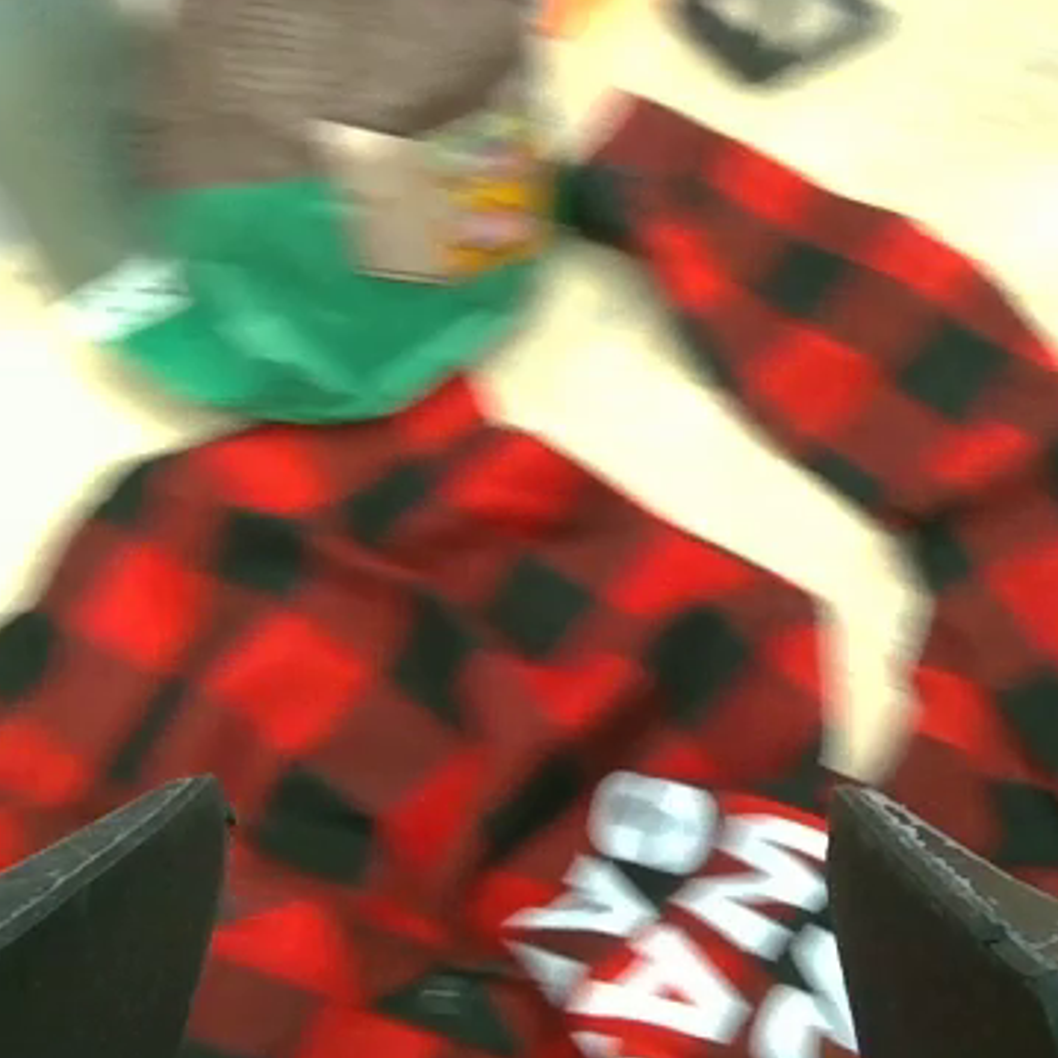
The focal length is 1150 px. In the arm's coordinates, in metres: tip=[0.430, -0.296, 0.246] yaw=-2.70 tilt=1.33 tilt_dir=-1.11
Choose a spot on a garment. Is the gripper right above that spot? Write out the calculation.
Garment: at (523, 1012)
Going straight down, the gripper lands at: (586, 1012)
Error right in the image ≈ -0.022 m
Error up in the image ≈ 0.009 m
Image right, in the arm's axes = (cos(yaw), sin(yaw)) = (cos(-2.70), sin(-2.70)) = (-0.904, -0.427)
Image up, in the arm's axes = (-sin(yaw), cos(yaw)) = (0.427, -0.904)
Move = error right · image right + error up · image up = -0.022 · (-0.904, -0.427) + 0.009 · (0.427, -0.904) = (0.024, 0.001) m
Goal = tip + move = (0.430, -0.296) + (0.024, 0.001) = (0.454, -0.295) m
Length of the move = √(0.024² + 0.001²) = 0.024 m
Lined up (within 0.02 m)? 0.024 ≥ 0.02, so no
